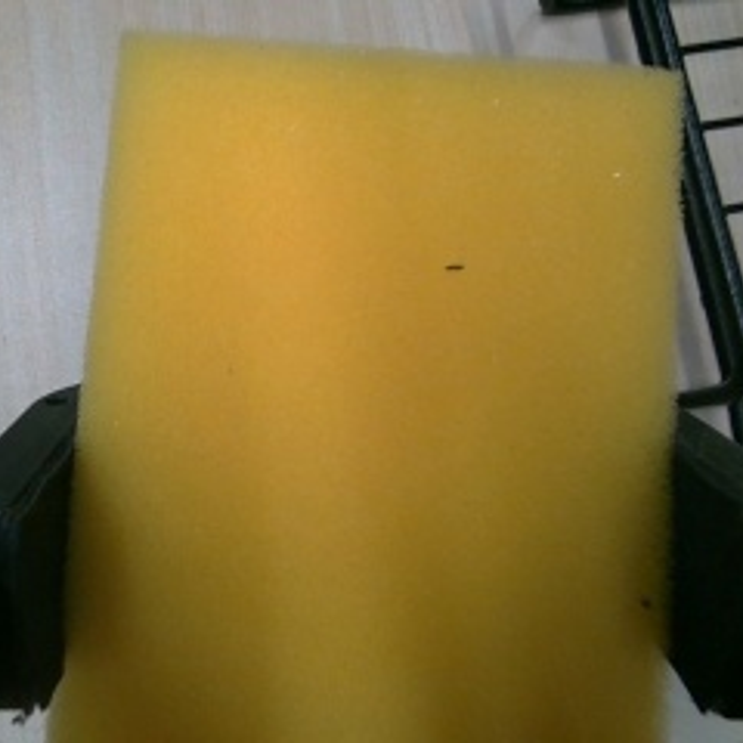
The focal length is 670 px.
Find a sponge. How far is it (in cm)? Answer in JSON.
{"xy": [376, 385], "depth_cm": 7.4}
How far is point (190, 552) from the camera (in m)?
0.075
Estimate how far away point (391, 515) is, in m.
0.075
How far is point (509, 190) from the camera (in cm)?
7.4
